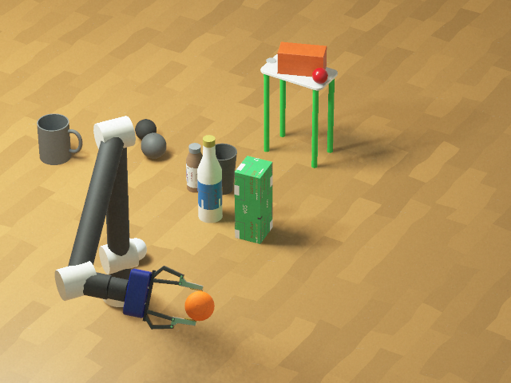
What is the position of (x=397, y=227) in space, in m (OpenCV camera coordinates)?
(0.349, 0.087, 4.848)

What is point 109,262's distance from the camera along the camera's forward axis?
4513mm

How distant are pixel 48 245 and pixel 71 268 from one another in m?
0.697

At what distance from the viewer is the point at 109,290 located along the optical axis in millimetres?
4093

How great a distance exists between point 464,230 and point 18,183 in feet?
3.717

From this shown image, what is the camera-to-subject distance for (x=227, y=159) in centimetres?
489.1

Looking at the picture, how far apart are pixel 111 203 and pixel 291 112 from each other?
0.971 meters

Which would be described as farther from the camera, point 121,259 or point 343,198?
point 343,198

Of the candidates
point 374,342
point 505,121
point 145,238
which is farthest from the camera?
point 505,121

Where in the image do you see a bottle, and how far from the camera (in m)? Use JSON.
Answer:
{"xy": [193, 166], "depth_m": 4.923}

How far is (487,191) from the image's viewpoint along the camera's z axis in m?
4.969

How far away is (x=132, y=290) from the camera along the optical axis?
4.086 meters

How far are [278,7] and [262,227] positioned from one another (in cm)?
114.2

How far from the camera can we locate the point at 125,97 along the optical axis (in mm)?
5335

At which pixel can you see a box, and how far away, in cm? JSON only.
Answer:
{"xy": [253, 199], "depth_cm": 472.3}

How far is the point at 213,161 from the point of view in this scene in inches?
188.07

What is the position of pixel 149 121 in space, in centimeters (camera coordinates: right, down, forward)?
(-27.6, -18.2, 513.8)

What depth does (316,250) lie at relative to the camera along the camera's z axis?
15.655 feet

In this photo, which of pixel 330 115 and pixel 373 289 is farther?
pixel 330 115
